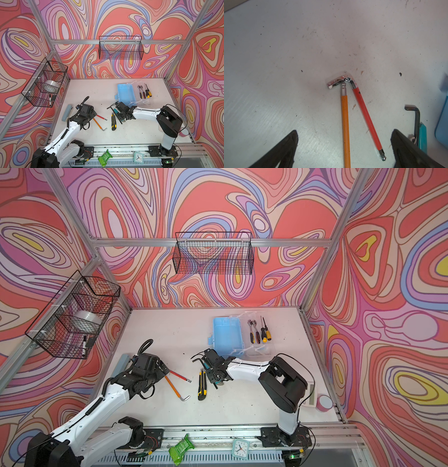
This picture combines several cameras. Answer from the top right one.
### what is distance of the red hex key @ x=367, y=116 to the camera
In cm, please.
17.4

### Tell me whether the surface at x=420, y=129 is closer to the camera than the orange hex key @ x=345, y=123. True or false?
False

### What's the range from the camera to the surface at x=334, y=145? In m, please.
0.170

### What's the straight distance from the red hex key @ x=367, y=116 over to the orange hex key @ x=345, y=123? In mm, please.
43

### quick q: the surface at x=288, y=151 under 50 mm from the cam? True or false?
False

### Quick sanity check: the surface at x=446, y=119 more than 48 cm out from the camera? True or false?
False

